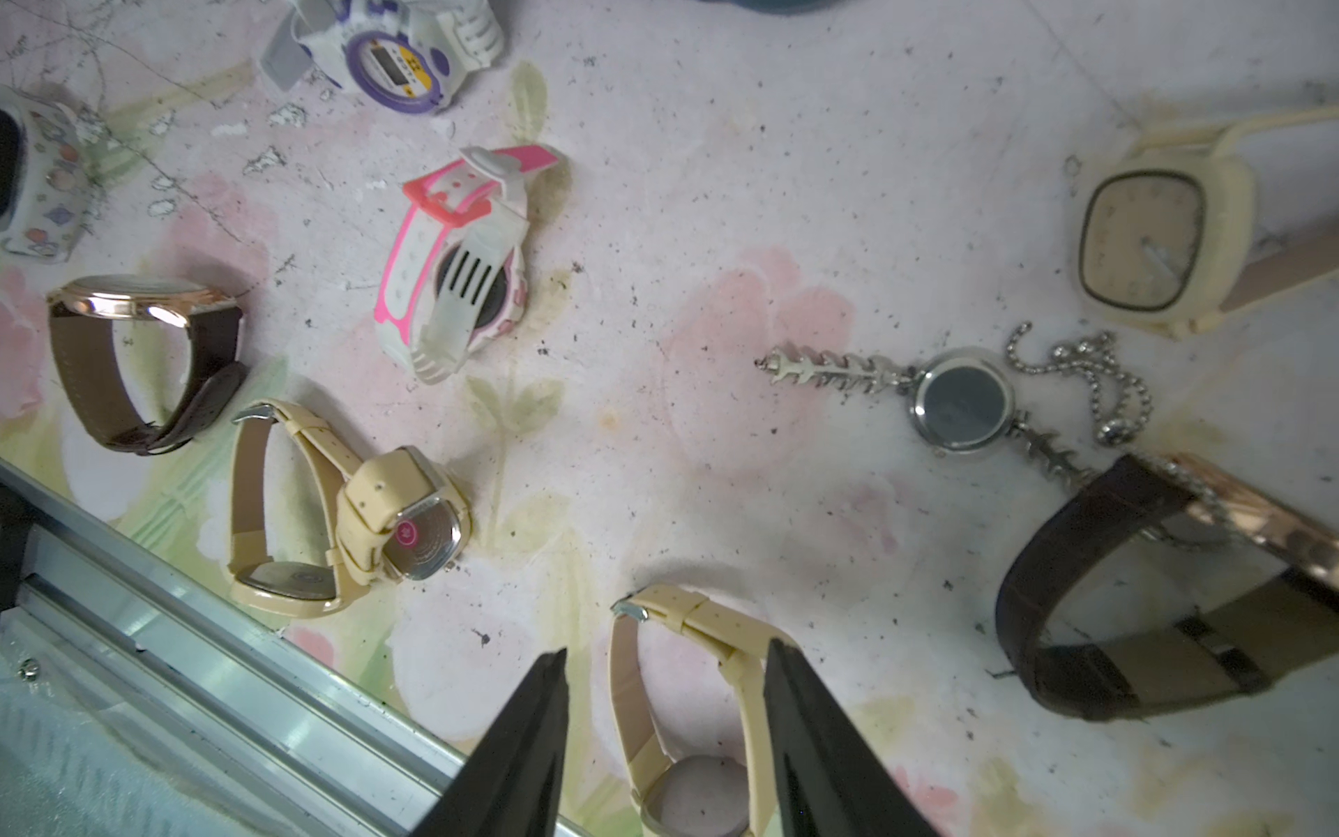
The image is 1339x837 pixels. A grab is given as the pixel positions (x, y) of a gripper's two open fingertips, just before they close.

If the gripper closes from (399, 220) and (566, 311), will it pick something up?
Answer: Yes

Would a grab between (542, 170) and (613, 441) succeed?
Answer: No

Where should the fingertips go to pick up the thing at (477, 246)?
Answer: [[453, 136], [510, 399]]

